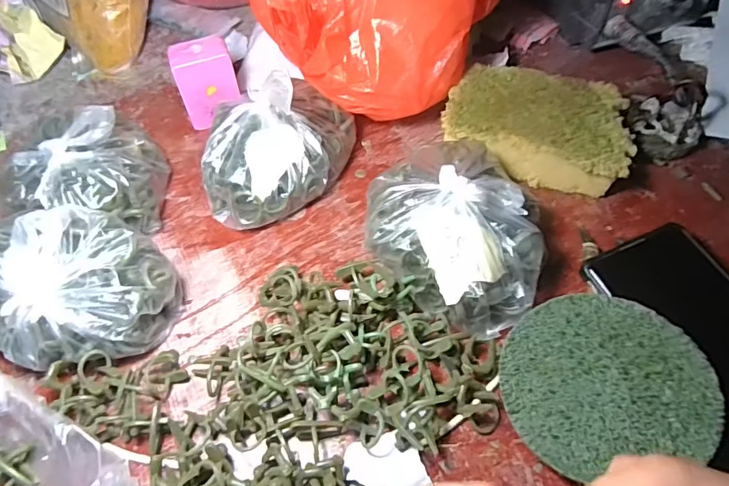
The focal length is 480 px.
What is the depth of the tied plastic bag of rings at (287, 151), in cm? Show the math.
Edges: (316, 91), (222, 224)
Real size ≈ 12.4 cm
Apparent size = √((316 − 222)² + (224 − 91)²) = 163 px
Depth = focal length × real size / apparent size = 480 × 12.4 / 163 = 36.5 cm
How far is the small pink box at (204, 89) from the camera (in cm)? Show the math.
Edges: (179, 42), (209, 128)
Real size ≈ 8.0 cm
Apparent size = √((209 − 179)² + (128 − 42)²) = 91 px
Depth = focal length × real size / apparent size = 480 × 8.0 / 91 = 42.2 cm
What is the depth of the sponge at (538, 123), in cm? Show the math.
Edges: (441, 113), (637, 149)
Real size ≈ 16.2 cm
Apparent size = √((637 − 441)² + (149 − 113)²) = 199 px
Depth = focal length × real size / apparent size = 480 × 16.2 / 199 = 39.1 cm
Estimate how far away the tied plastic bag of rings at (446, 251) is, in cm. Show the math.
Edges: (392, 166), (530, 309)
Real size ≈ 13.5 cm
Apparent size = √((530 − 392)² + (309 − 166)²) = 199 px
Depth = focal length × real size / apparent size = 480 × 13.5 / 199 = 32.6 cm
